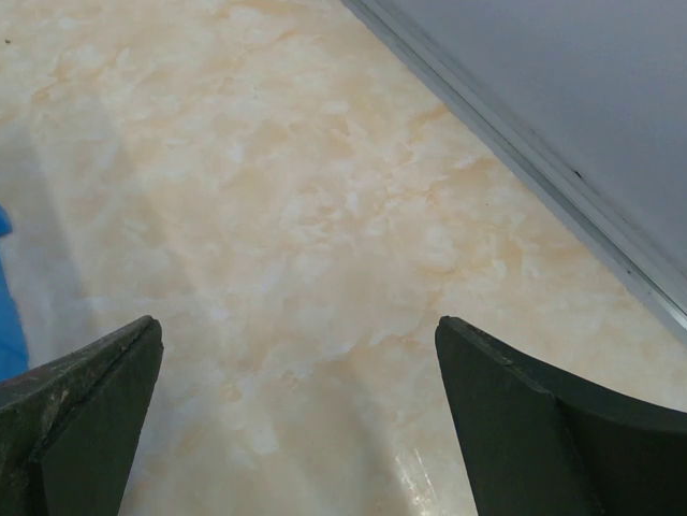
### Distance between point (378, 464) and point (289, 233) please
Report lengths in cm. A rough figure will do. Return JSON.
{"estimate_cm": 13}

### Which has the lower depth value, point (378, 464) or point (289, 233)? Return JSON.
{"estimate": "point (378, 464)"}

### Need depth of point (425, 104) from the camera. Report lengths in cm. A rough figure will do. Return JSON.
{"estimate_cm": 32}

